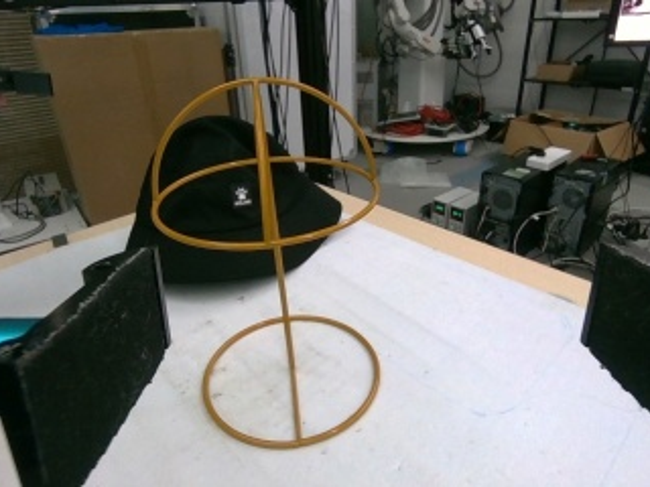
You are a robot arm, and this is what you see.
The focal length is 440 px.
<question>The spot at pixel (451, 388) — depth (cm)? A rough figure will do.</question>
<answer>38cm.</answer>
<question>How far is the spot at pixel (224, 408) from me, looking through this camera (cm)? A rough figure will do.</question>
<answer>37cm.</answer>
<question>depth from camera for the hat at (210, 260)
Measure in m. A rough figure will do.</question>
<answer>0.51m.</answer>
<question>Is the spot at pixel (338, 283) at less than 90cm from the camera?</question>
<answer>Yes.</answer>
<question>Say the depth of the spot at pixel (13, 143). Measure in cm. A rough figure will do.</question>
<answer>232cm.</answer>
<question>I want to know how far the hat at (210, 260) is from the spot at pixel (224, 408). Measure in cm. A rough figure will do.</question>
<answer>19cm.</answer>
